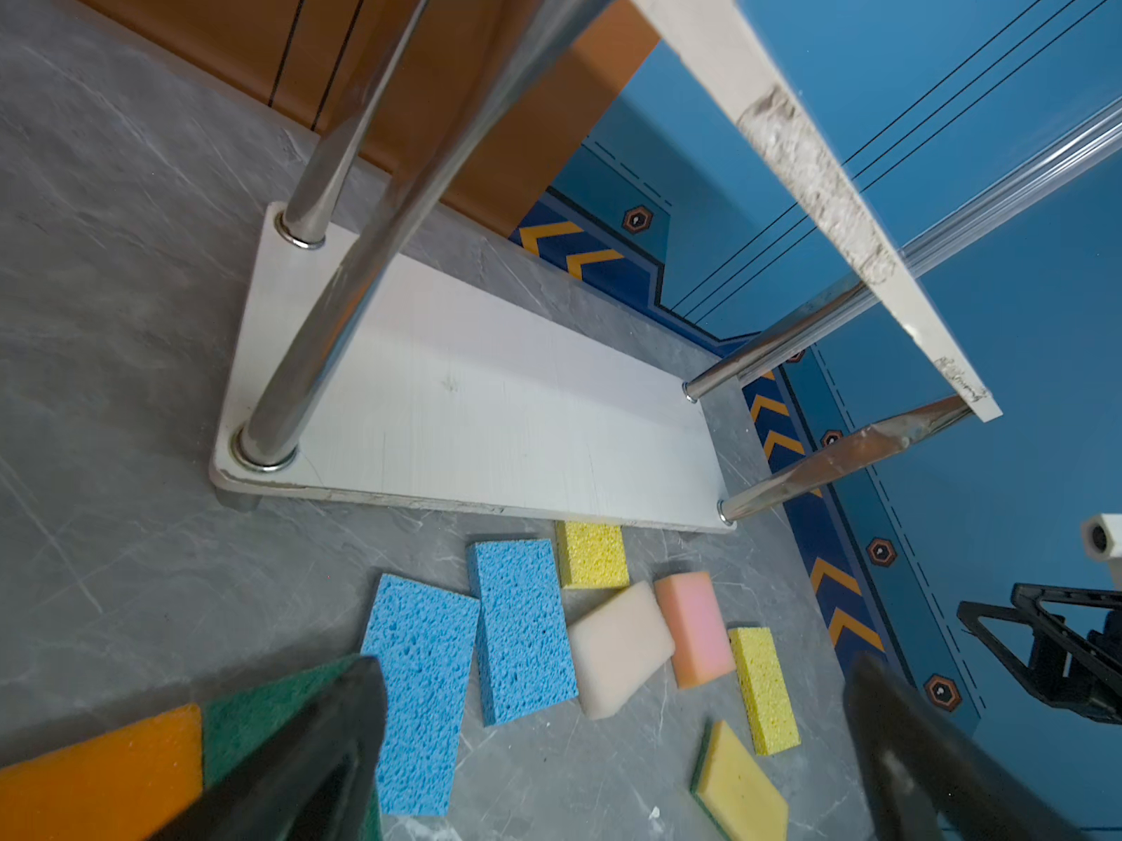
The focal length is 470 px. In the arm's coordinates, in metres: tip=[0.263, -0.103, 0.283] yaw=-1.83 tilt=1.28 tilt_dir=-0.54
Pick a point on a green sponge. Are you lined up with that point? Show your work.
Green sponge: at (249, 716)
Spot straight below the gripper: (253, 789)
Offset right in the image ≈ -0.018 m
Offset up in the image ≈ 0.025 m
Image right, in the arm's axes = (cos(yaw), sin(yaw)) = (cos(-1.83), sin(-1.83)) = (-0.256, -0.967)
Image up, in the arm's axes = (-sin(yaw), cos(yaw)) = (0.967, -0.256)
Move = offset right · image right + offset up · image up = -0.018 · (-0.256, -0.967) + 0.025 · (0.967, -0.256) = (0.029, 0.011) m
Target = tip + move = (0.263, -0.103) + (0.029, 0.011) = (0.292, -0.092) m
Length of the move = √(0.029² + 0.011²) = 0.031 m
Lined up (within 0.02 m)? 0.031 ≥ 0.02, so no
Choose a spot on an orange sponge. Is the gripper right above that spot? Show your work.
Orange sponge: at (104, 790)
Spot straight below the gripper: (253, 789)
Offset right in the image ≈ -0.058 m
Offset up in the image ≈ -0.004 m
Image right, in the arm's axes = (cos(yaw), sin(yaw)) = (cos(-1.83), sin(-1.83)) = (-0.256, -0.967)
Image up, in the arm's axes = (-sin(yaw), cos(yaw)) = (0.967, -0.256)
Move = offset right · image right + offset up · image up = -0.058 · (-0.256, -0.967) + (-0.004) · (0.967, -0.256) = (0.011, 0.057) m
Target = tip + move = (0.263, -0.103) + (0.011, 0.057) = (0.274, -0.046) m
Length of the move = √(0.011² + 0.057²) = 0.058 m
Lined up (within 0.02 m)? 0.058 ≥ 0.02, so no
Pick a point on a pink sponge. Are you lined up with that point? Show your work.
Pink sponge: at (702, 658)
Spot straight below the gripper: (253, 789)
Offset right in the image ≈ 0.347 m
Offset up in the image ≈ 0.112 m
Image right, in the arm's axes = (cos(yaw), sin(yaw)) = (cos(-1.83), sin(-1.83)) = (-0.256, -0.967)
Image up, in the arm's axes = (-sin(yaw), cos(yaw)) = (0.967, -0.256)
Move = offset right · image right + offset up · image up = 0.347 · (-0.256, -0.967) + 0.112 · (0.967, -0.256) = (0.019, -0.364) m
Target = tip + move = (0.263, -0.103) + (0.019, -0.364) = (0.282, -0.467) m
Length of the move = √(0.019² + (-0.364)²) = 0.364 m
Lined up (within 0.02 m)? 0.364 ≥ 0.02, so no
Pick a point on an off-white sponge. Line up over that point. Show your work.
Off-white sponge: at (623, 646)
Spot straight below the gripper: (253, 789)
Offset right in the image ≈ 0.239 m
Offset up in the image ≈ 0.103 m
Image right, in the arm's axes = (cos(yaw), sin(yaw)) = (cos(-1.83), sin(-1.83)) = (-0.256, -0.967)
Image up, in the arm's axes = (-sin(yaw), cos(yaw)) = (0.967, -0.256)
Move = offset right · image right + offset up · image up = 0.239 · (-0.256, -0.967) + 0.103 · (0.967, -0.256) = (0.038, -0.257) m
Target = tip + move = (0.263, -0.103) + (0.038, -0.257) = (0.301, -0.360) m
Length of the move = √(0.038² + (-0.257)²) = 0.260 m
Already lined up (within 0.02 m)? 0.260 ≥ 0.02, so no
